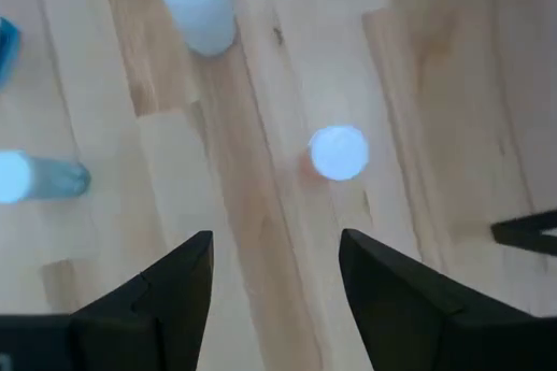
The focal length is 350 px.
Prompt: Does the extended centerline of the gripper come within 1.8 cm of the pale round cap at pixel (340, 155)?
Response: no

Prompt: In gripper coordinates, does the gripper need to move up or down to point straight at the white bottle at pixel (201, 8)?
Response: up

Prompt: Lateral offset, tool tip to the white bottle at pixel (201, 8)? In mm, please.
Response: left by 33 mm

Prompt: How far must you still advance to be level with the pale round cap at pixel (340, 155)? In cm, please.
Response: 5.7 cm

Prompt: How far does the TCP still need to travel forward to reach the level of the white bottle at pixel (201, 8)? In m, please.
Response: 0.092 m

